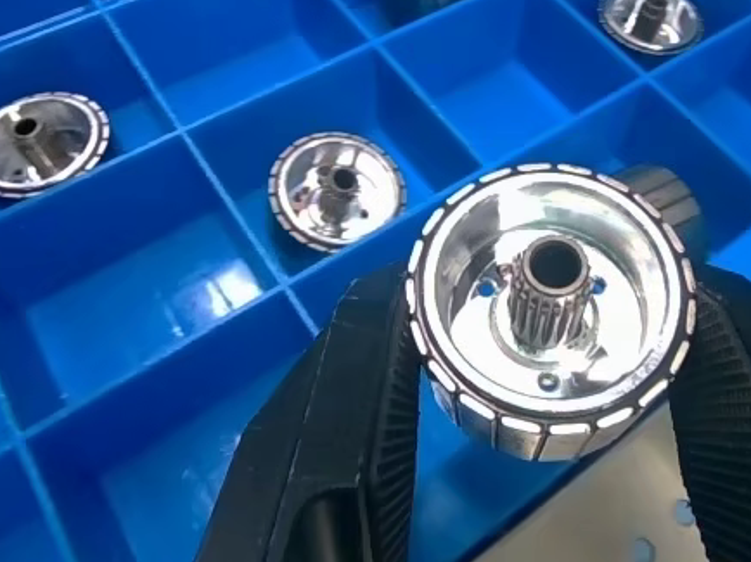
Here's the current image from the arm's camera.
Query: Estimate the camera's range to the flanged metal roller at pixel (551,284).
(a) 85 mm (b) 48 mm
Result: (a)
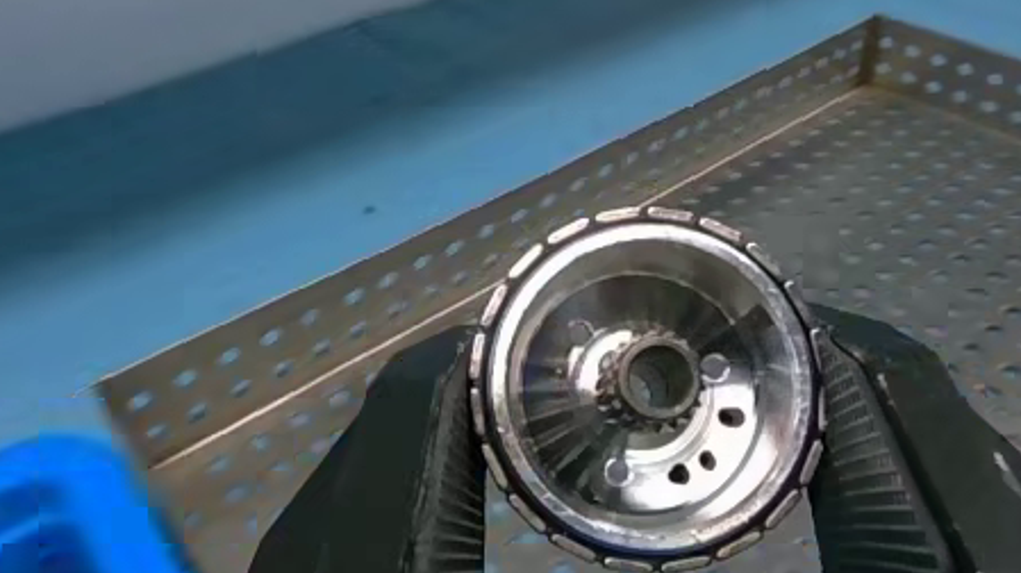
Query: Estimate the camera's range to the flanged metal roller at pixel (646,385).
(a) 92 mm (b) 43 mm
Result: (a)
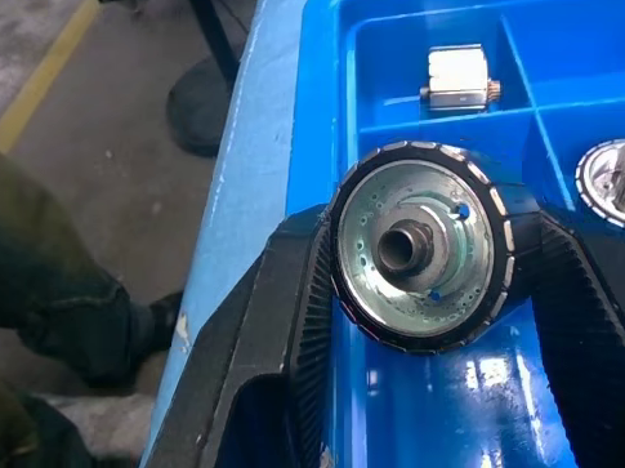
Query: Estimate the camera's range to the flanged metal roller at pixel (436,231).
(a) 87 mm (b) 151 mm (c) 463 mm (d) 265 mm
Result: (a)
